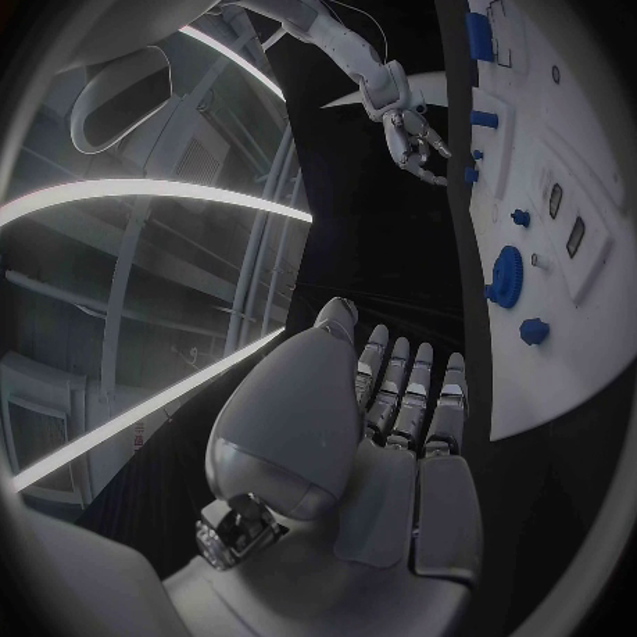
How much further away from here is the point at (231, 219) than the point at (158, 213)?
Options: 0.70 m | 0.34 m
0.70 m
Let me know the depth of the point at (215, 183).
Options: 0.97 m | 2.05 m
2.05 m
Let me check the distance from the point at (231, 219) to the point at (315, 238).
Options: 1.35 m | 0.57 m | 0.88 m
1.35 m
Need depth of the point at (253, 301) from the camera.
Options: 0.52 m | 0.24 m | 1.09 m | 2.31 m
2.31 m
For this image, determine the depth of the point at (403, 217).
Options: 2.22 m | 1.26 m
1.26 m
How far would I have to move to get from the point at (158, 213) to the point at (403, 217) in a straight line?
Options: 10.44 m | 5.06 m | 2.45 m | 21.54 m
2.45 m
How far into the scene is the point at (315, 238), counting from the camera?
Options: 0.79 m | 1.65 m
1.65 m
